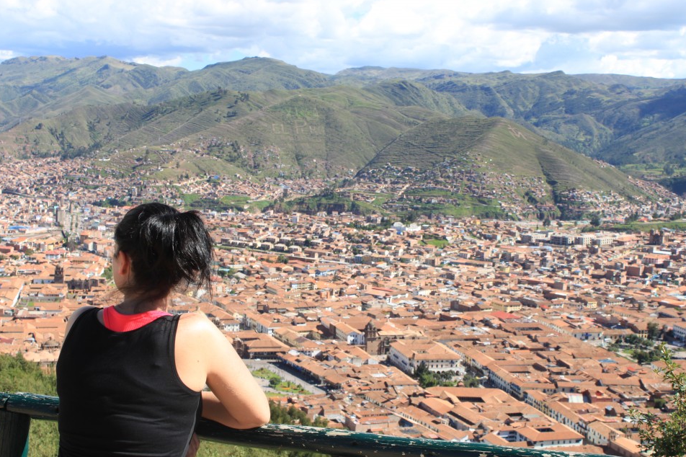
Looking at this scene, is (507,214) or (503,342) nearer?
(503,342)

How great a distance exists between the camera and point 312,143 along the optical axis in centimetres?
7625

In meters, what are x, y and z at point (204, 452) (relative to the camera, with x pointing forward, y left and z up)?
(3.21, 0.66, -1.07)

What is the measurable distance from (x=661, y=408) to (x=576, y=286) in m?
15.7

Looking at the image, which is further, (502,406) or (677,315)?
(677,315)

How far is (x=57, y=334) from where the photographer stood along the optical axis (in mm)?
17686

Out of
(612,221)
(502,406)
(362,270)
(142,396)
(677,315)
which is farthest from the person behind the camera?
(612,221)

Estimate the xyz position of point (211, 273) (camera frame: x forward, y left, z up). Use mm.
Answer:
(1324, 259, -89)

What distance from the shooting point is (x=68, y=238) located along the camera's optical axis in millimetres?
37949

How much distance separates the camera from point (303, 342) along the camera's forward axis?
19.6m

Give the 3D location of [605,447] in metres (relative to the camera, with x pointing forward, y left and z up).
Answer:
(12.22, -4.82, -4.01)

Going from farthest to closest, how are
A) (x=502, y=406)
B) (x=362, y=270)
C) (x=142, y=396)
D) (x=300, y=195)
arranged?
(x=300, y=195) → (x=362, y=270) → (x=502, y=406) → (x=142, y=396)

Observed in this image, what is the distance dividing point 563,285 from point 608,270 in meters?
5.00

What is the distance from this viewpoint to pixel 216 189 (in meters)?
58.6

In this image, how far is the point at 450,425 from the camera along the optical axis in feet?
42.4

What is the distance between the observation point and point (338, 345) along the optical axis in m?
19.4

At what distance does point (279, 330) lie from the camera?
20.8 meters

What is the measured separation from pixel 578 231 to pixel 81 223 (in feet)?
111

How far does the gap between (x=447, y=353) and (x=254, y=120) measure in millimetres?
63252

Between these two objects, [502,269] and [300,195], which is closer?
[502,269]

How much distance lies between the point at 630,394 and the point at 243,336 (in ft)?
33.5

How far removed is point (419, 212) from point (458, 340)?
1212 inches

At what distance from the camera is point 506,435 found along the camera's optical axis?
12.6m
